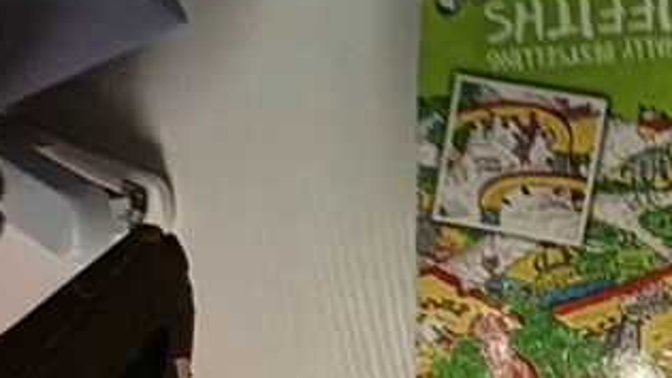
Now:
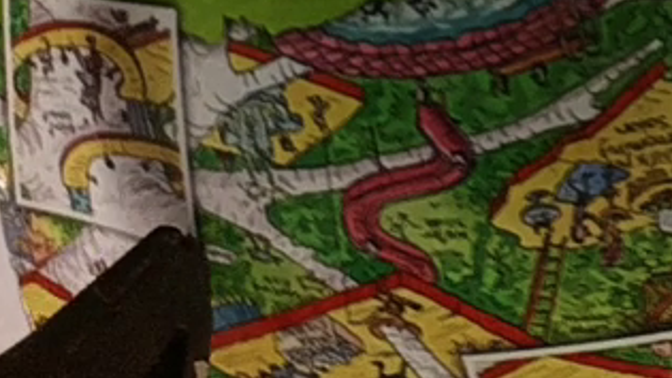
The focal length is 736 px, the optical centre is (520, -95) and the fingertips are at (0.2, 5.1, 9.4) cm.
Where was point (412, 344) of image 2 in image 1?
out of view
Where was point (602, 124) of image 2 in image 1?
out of view
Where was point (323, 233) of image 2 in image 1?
out of view
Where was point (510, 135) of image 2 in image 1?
out of view
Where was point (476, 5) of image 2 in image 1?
out of view
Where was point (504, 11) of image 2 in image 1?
out of view
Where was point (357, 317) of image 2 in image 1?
out of view
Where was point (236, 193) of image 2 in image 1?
[622, 207]
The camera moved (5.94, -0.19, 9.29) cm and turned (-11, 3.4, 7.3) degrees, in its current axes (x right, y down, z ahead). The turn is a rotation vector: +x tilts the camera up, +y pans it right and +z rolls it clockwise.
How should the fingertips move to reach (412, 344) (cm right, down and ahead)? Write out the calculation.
In image 1: out of view, so can't triangulate
Estimated depth ≈ 8.8 cm
Right of the camera ≈ -1.5 cm
Down from the camera ≈ 6.0 cm
From the fingertips = (right, down, depth) - fingertips = (-1.5, 6.0, 8.8) - (0.2, 5.1, 9.4) = (-1.7, 0.9, -0.6) cm
Between the fingers? yes
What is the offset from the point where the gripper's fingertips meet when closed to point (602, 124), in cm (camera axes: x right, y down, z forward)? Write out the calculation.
In image 1: out of view, so can't triangulate
Estimated depth ≈ 8.5 cm
Right of the camera = (x - centre x) * depth / focal length = (602 - 520) * 8.5 / 736 = 0.9 cm
Down from the camera = (y - centre y) * depth / focal length = (124 - (-95)) * 8.5 / 736 = 2.5 cm
From the fingertips = (right, down, depth) - fingertips = (0.9, 2.5, 8.5) - (0.2, 5.1, 9.4) = (0.7, -2.6, -0.9) cm
Between the fingers? no
